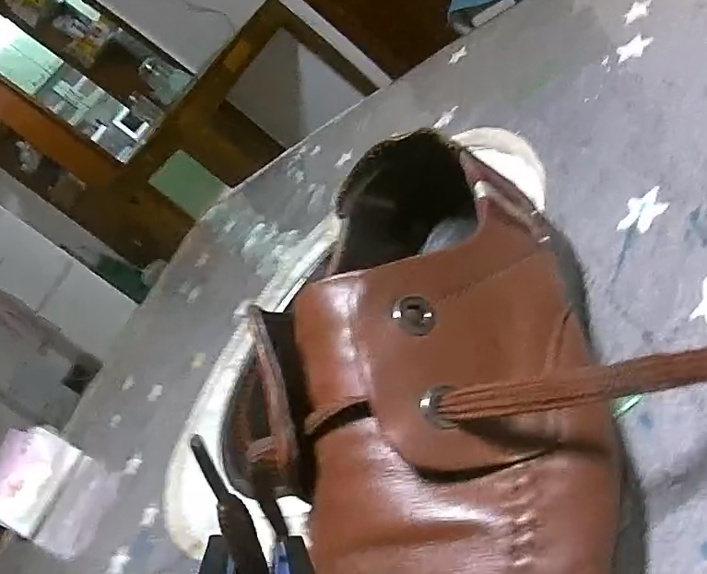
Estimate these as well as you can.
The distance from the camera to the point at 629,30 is 36.1 cm.
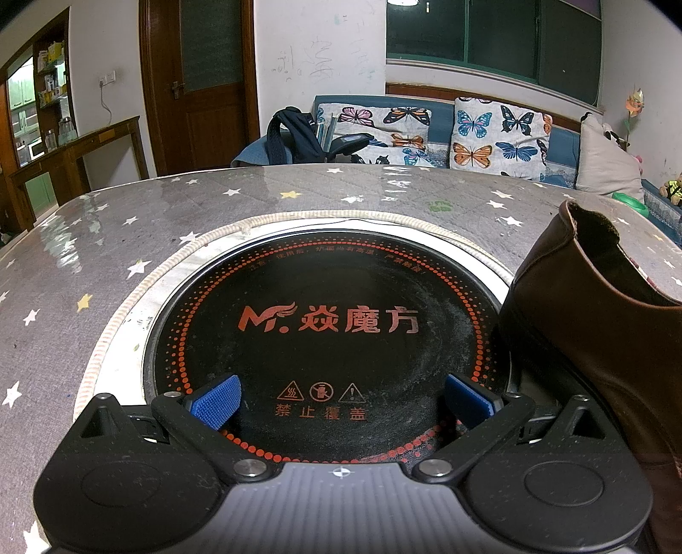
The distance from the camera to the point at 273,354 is 16.9 cm.
